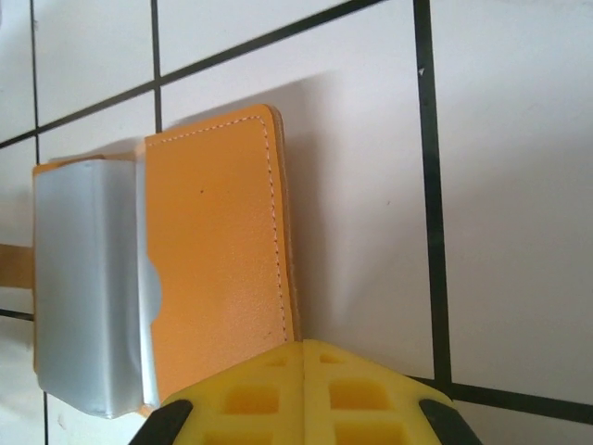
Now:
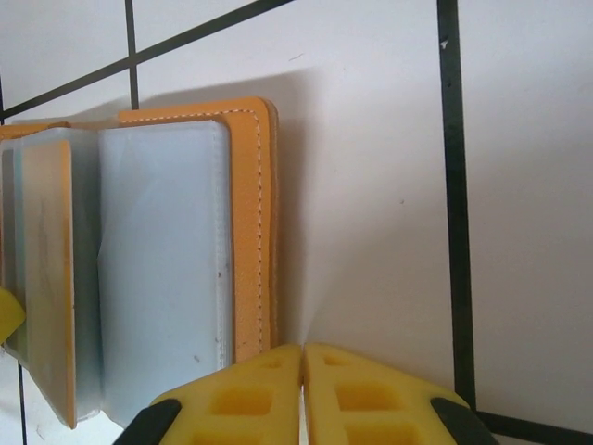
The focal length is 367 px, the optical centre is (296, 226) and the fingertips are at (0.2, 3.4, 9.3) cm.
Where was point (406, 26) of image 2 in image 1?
[391, 56]
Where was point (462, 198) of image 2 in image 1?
[438, 199]
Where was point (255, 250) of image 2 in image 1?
[271, 242]
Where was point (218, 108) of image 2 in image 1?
[229, 118]
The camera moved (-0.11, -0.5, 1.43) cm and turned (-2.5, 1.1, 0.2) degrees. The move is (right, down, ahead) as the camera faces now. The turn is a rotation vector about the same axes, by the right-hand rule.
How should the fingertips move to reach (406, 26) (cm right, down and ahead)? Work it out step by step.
In image 1: (391, 56)
Lens distortion: small
Without the rotation = (391, 56) rotated by (2.5, -1.1, -0.2) degrees = (385, 37)
Shift in x = 385 - 406 = -21 px
Pixels from centre = 385 - 296 = 89 px
Depth = (focal length * move right - pixels from centre * move ahead) / shift = (367 * (-0.11) - 89 * 1.43) / (-21) = (-40.37 - 127.27) / (-21) = -167.64 / (-21) = 8.0 cm
Right of the camera = (x - centre x) * depth / focal length = (406 - 296) * 8.0 / 367 = 2.4 cm
Down from the camera = (y - centre y) * depth / focal length = (26 - 226) * 8.0 / 367 = -4.4 cm
Offset = (right, down, depth) - fingertips = (2.4, -4.4, 8.0) - (0.2, 3.4, 9.3) = (2.2, -7.8, -1.3) cm
Between the fingers? no
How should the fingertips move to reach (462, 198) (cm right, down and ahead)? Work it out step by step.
In image 1: (438, 199)
Lens distortion: small
Without the rotation = (438, 199) rotated by (2.5, -1.1, -0.2) degrees = (430, 183)
Shift in x = 430 - 462 = -32 px
Pixels from centre = 430 - 296 = 134 px
Depth = (focal length * move right - pixels from centre * move ahead) / shift = (367 * (-0.11) - 134 * 1.43) / (-32) = (-40.37 - 191.62) / (-32) = -231.99 / (-32) = 7.2 cm
Right of the camera = (x - centre x) * depth / focal length = (462 - 296) * 7.2 / 367 = 3.3 cm
Down from the camera = (y - centre y) * depth / focal length = (198 - 226) * 7.2 / 367 = -0.5 cm
Offset = (right, down, depth) - fingertips = (3.3, -0.5, 7.2) - (0.2, 3.4, 9.3) = (3.1, -3.9, -2.1) cm
Between the fingers? no
